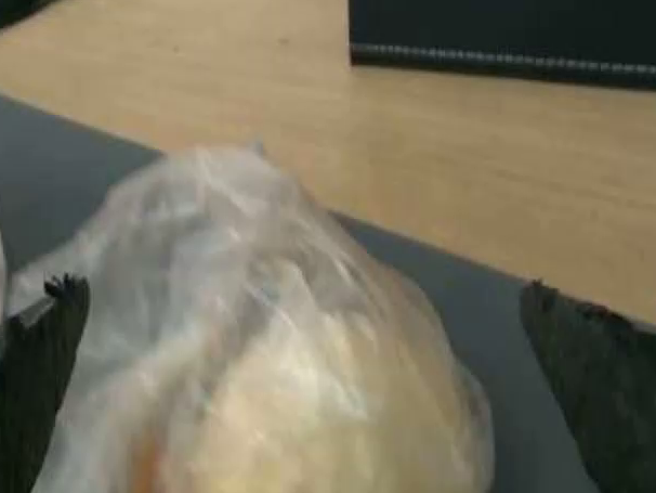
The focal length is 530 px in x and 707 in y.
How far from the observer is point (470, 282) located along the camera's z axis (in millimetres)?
209

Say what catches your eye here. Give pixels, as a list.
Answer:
- bagged bun (286, 415)

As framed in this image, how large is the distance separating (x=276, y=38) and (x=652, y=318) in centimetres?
27.5

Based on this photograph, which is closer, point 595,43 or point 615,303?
point 615,303

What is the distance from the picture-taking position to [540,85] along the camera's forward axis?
12.10 inches

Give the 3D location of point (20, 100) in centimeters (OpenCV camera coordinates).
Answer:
(-22.2, -8.0, 36.2)

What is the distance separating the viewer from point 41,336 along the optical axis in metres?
0.096

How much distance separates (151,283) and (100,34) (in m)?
0.331

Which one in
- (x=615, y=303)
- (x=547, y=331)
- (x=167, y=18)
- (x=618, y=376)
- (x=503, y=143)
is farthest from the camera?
(x=167, y=18)

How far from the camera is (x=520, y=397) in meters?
0.174

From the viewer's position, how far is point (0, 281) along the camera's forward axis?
0.714ft

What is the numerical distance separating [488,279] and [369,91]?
14.0 centimetres

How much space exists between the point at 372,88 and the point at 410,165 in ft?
0.231

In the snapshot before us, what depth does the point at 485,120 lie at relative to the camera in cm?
28.7

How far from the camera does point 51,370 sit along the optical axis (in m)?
0.099

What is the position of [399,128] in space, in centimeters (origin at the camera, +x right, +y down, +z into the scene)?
(3.7, -4.6, 28.9)

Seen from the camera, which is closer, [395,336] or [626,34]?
[395,336]

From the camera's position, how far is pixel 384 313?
119mm
